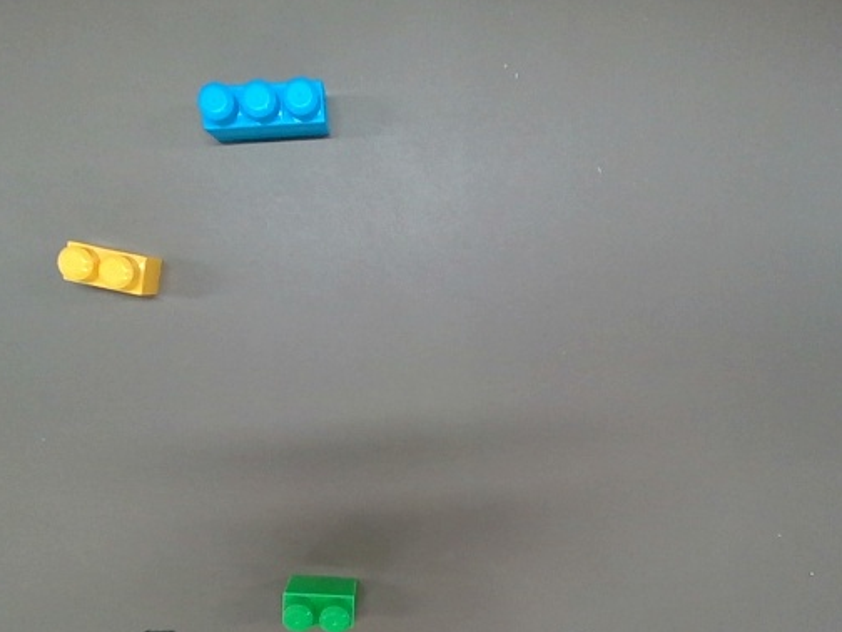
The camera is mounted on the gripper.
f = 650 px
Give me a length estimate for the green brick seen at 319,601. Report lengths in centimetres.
I'd say 6.2 cm.
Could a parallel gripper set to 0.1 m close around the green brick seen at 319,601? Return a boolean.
True
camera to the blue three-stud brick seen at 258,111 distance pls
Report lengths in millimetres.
The depth is 481 mm.
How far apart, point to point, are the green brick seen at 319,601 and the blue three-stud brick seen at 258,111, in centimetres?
Approximately 40.0 cm.
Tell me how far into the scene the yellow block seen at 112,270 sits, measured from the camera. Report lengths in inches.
The camera is 19.9 in from the yellow block seen at 112,270.
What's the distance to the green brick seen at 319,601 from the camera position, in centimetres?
Close to 56.4 cm.
